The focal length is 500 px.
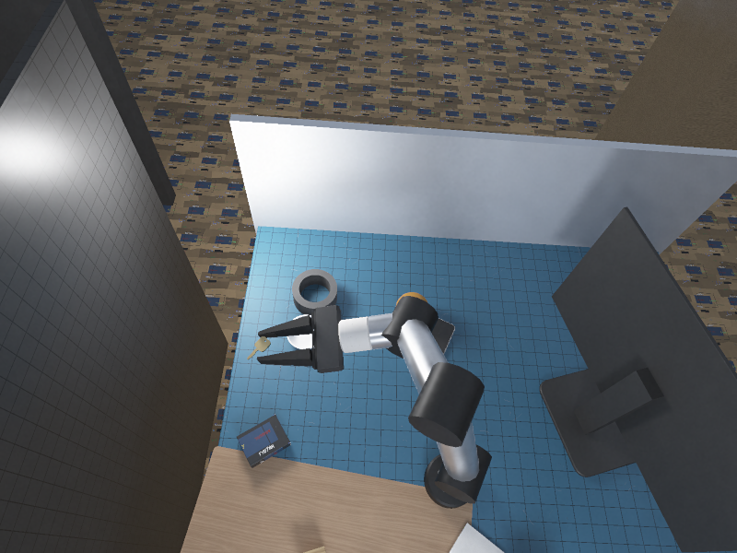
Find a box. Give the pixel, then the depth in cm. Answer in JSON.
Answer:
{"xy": [263, 441], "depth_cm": 104.1}

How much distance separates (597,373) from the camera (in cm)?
105.9

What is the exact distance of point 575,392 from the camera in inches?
45.42

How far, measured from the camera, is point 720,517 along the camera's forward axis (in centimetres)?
81.0

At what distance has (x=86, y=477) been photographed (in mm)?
1004

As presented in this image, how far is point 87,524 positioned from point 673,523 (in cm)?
115.0

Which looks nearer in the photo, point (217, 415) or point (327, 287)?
point (327, 287)

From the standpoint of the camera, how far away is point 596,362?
3.460ft

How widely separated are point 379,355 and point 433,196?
406 millimetres

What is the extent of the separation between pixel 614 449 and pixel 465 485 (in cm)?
42.8

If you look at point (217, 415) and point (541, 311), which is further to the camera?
point (217, 415)

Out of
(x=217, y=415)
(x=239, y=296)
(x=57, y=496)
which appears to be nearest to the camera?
(x=57, y=496)

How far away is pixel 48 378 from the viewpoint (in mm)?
856

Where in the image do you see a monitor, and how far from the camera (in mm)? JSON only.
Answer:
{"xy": [649, 387], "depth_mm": 883}

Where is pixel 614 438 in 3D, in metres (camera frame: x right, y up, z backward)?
(0.546, -0.360, -1.105)

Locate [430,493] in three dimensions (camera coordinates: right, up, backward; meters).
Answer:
(0.126, -0.439, -1.005)

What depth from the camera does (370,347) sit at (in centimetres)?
89.9

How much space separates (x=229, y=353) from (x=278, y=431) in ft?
3.720

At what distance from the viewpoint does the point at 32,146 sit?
0.778 meters
